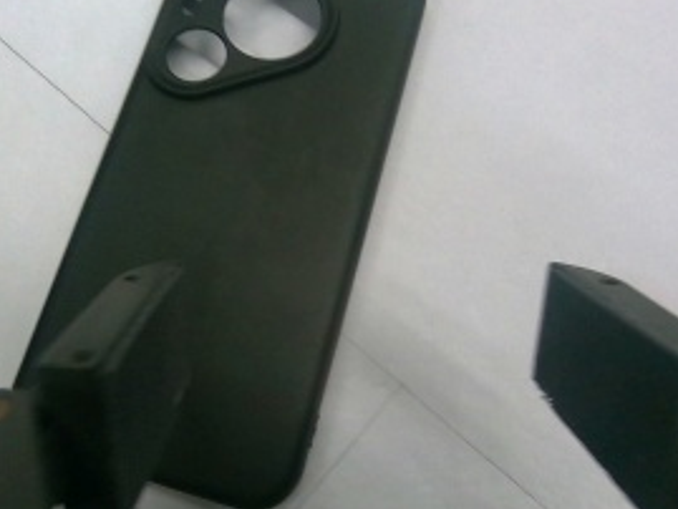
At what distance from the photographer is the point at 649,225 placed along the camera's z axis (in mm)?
161

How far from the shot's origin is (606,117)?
0.557 ft

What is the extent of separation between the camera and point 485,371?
14.9cm

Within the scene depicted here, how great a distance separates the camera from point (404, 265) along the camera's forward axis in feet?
0.513

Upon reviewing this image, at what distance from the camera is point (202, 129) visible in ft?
0.507

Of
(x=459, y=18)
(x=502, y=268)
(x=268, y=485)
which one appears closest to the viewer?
(x=268, y=485)

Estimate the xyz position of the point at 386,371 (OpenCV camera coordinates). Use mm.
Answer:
(13, 32, 149)

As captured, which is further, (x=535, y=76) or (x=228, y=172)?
(x=535, y=76)

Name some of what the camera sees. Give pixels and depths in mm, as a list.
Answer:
- black phone case (250, 207): 149 mm

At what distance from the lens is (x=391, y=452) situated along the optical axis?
14.3cm

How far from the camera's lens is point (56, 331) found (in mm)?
140

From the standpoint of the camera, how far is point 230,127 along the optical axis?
15.5cm

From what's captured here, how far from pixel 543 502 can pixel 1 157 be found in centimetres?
18.2

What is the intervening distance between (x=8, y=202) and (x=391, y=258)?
0.375 feet

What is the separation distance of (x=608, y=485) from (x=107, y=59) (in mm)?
190

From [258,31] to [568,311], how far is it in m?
0.132

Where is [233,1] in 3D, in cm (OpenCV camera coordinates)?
(-3.4, -8.2, 17.8)

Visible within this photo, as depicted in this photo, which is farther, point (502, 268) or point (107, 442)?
point (502, 268)
